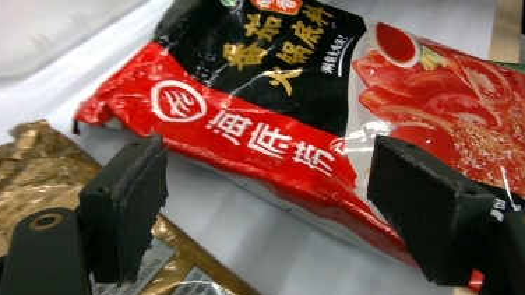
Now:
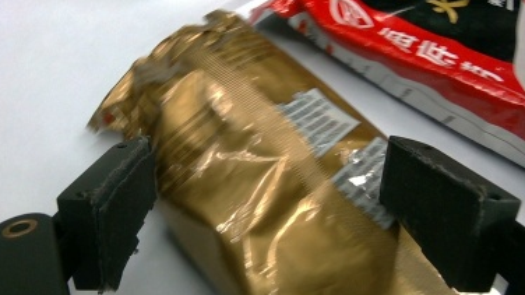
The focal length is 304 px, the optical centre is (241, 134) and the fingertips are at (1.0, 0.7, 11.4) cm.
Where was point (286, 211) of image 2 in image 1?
out of view
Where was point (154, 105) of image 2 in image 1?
out of view
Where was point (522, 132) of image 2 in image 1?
[347, 223]
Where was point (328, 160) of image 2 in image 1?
out of view
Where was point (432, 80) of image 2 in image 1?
[255, 180]
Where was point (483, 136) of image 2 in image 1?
[321, 225]
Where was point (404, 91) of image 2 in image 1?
[242, 183]
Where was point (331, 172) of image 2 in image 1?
out of view
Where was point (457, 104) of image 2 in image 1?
[286, 200]
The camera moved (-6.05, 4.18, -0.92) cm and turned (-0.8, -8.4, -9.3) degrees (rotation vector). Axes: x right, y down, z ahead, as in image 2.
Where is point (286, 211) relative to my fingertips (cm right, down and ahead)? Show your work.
Match in image 1: out of view, so can't triangulate
Depth by eye ≈ 9.4 cm
Right of the camera = (x - centre x) * depth / focal length = (286 - 241) * 9.4 / 304 = 1.4 cm
Down from the camera = (y - centre y) * depth / focal length = (211 - 134) * 9.4 / 304 = 2.4 cm
Offset = (right, down, depth) - fingertips = (1.4, 2.4, 9.4) - (1.0, 0.7, 11.4) = (0.4, 1.7, -2.0) cm
Would closing now pinch that exact spot? yes
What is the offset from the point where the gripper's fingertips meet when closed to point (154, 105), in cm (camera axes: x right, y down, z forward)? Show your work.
Match in image 1: out of view, so can't triangulate
Depth by eye ≈ 10.8 cm
Right of the camera = (x - centre x) * depth / focal length = (154 - 241) * 10.8 / 304 = -3.1 cm
Down from the camera = (y - centre y) * depth / focal length = (105 - 134) * 10.8 / 304 = -1.0 cm
Offset = (right, down, depth) - fingertips = (-3.1, -1.0, 10.8) - (1.0, 0.7, 11.4) = (-4.1, -1.7, -0.6) cm
Would closing now pinch that exact spot? no
